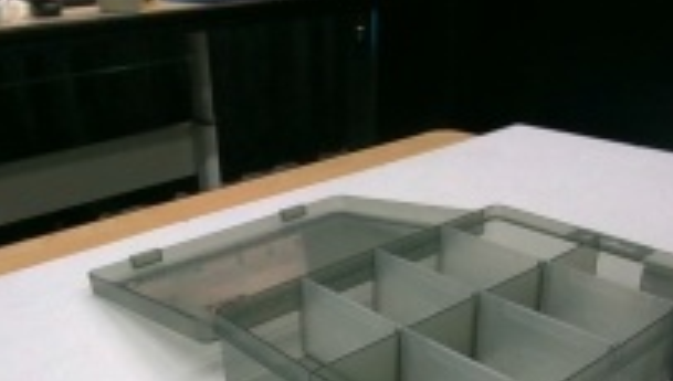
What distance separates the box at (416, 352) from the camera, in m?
Roughly 0.282 m from the viewpoint.
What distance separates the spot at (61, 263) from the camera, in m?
Roughly 0.470 m from the viewpoint.
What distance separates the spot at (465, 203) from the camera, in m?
Roughly 0.582 m from the viewpoint.
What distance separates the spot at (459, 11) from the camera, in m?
Roughly 1.459 m from the viewpoint.
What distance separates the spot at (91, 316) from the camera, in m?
Roughly 0.392 m from the viewpoint.
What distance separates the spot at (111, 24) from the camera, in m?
Roughly 1.178 m from the viewpoint.
